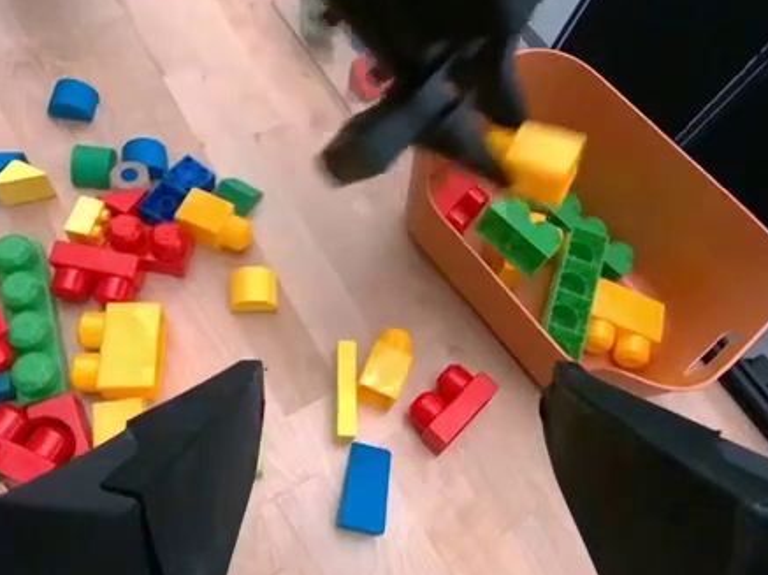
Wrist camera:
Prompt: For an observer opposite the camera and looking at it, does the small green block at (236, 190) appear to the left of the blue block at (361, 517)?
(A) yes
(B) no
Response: B

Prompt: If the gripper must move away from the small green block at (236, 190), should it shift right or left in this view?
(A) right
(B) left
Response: A

